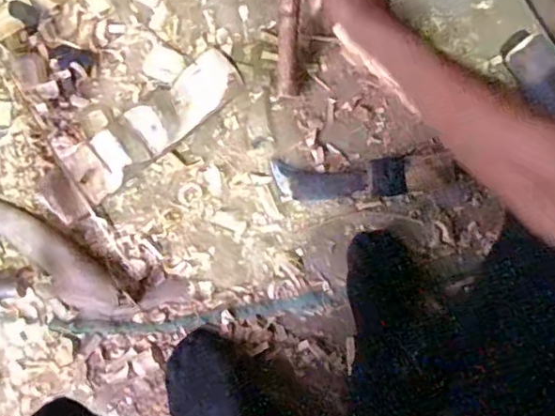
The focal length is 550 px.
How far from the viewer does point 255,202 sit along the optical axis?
2.432 ft

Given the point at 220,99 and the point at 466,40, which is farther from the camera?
the point at 466,40

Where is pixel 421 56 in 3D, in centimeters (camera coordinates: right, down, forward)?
(13.0, -13.7, 50.1)

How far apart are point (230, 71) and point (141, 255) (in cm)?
27.0

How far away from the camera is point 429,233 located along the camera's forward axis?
0.730 metres

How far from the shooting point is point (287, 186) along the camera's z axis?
0.746 m

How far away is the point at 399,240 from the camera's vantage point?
732 millimetres

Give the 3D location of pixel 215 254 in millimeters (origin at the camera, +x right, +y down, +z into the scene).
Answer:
(-82, 61, 721)

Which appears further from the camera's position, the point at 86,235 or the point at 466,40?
the point at 466,40

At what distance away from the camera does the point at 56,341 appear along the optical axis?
695mm

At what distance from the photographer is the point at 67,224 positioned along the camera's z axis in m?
0.690

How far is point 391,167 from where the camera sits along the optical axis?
70.9cm

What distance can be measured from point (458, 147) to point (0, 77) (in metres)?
0.615

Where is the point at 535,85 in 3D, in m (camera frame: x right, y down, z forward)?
(0.350, -0.165, 0.752)

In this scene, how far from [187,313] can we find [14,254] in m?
0.240

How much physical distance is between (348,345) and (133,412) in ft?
0.944

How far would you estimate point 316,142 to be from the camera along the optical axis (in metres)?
0.761

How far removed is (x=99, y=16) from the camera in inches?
30.75

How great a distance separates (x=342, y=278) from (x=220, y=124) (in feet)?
0.888

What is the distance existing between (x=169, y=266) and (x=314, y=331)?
0.683 ft
